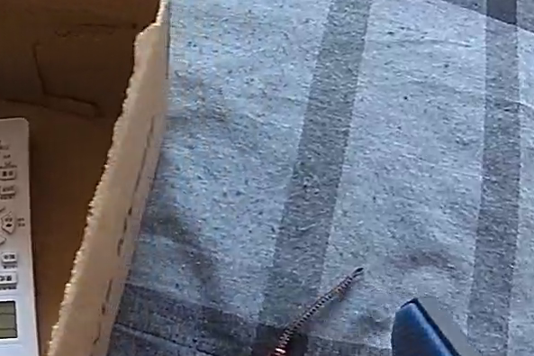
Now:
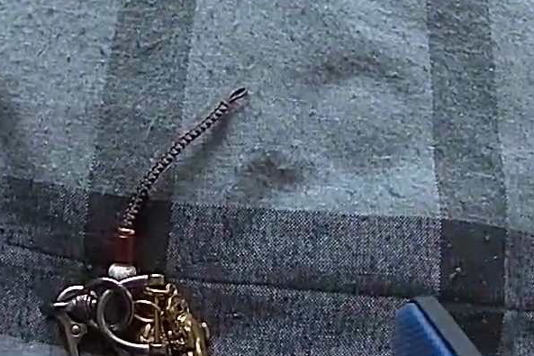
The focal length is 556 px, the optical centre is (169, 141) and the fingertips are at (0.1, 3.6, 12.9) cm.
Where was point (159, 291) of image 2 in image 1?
out of view
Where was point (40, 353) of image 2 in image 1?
out of view
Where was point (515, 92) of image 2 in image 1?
[524, 282]
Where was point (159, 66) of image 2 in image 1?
[309, 244]
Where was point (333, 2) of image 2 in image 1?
[422, 213]
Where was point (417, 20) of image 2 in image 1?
[471, 229]
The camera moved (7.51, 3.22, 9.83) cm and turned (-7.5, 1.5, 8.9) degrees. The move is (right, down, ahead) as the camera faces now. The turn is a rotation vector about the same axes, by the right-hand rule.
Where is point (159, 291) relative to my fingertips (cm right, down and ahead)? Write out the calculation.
Match in image 1: out of view, so can't triangulate
Estimated depth ~ 16.9 cm
Right of the camera = (x - centre x) * depth / focal length = (159 - 169) * 16.9 / 556 = -0.3 cm
Down from the camera = (y - centre y) * depth / focal length = (291 - 141) * 16.9 / 556 = 4.6 cm
Offset = (right, down, depth) - fingertips = (-0.3, 4.6, 16.9) - (0.1, 3.6, 12.9) = (-0.4, 1.0, 4.0) cm
Between the fingers? no
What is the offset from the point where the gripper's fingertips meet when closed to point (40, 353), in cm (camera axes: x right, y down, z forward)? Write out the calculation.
Match in image 1: out of view, so can't triangulate
Estimated depth ~ 16.7 cm
Right of the camera ~ -4.2 cm
Down from the camera ~ 6.8 cm
Offset = (right, down, depth) - fingertips = (-4.2, 6.8, 16.7) - (0.1, 3.6, 12.9) = (-4.3, 3.2, 3.8) cm
Between the fingers? no
